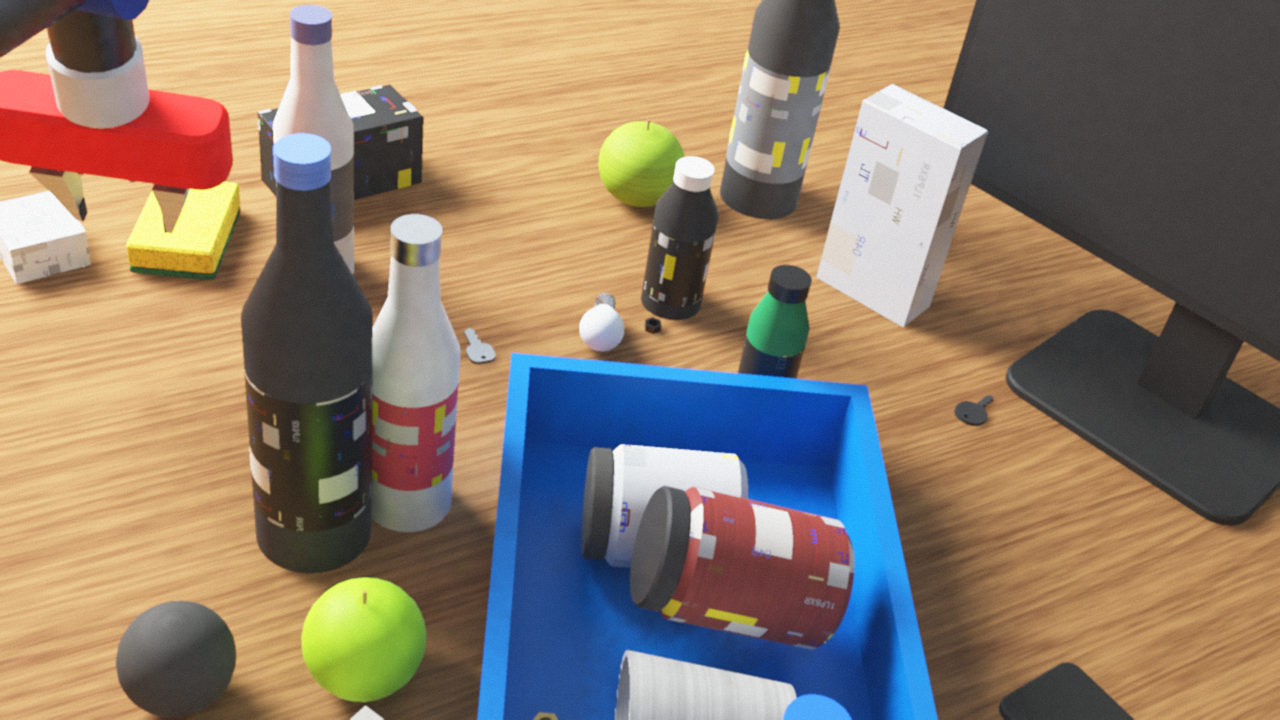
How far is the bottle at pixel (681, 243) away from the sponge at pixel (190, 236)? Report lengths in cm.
Somewhere around 39.7cm.
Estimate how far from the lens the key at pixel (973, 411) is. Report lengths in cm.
It's 111.7cm away.
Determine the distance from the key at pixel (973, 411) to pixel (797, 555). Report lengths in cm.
approx 34.9cm
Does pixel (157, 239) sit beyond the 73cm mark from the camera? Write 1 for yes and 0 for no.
1
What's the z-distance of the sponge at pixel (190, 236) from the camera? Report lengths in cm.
Looks like 111.9cm.
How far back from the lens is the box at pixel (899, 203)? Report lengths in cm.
114.3cm, roughly.
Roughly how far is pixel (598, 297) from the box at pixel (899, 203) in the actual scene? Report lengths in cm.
approx 26.1cm
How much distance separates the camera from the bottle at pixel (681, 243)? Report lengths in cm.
Somewhere near 111.3cm.
